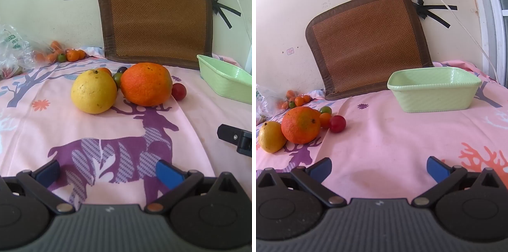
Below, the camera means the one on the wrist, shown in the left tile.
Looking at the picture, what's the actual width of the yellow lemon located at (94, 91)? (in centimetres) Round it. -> 6
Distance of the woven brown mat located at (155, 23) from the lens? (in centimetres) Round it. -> 39
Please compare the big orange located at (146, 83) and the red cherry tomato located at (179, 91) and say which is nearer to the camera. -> big orange
